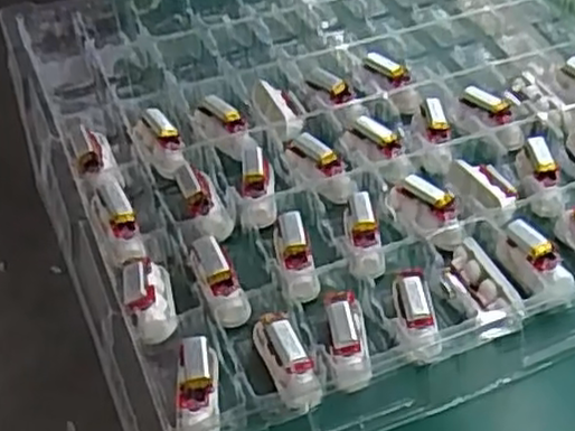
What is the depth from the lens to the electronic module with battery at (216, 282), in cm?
45.3
